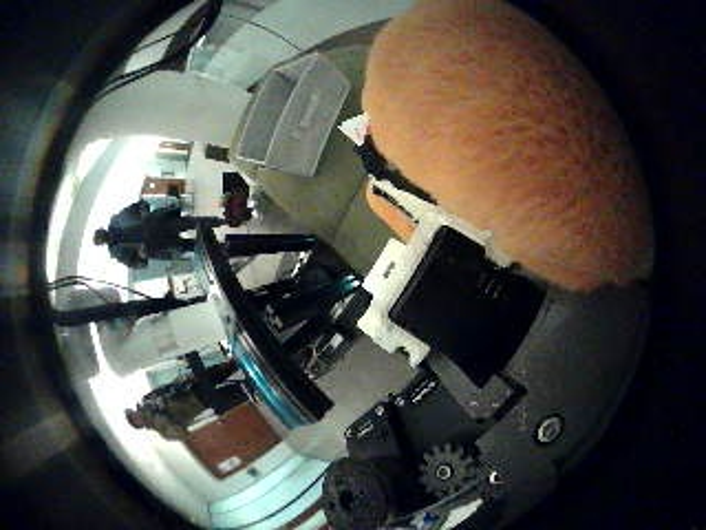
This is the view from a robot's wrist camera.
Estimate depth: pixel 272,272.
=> About 146.3 cm.
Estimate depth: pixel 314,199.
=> About 49.1 cm.
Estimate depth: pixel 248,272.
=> About 172.6 cm.
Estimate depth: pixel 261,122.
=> About 41.9 cm.
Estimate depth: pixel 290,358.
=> About 25.9 cm.
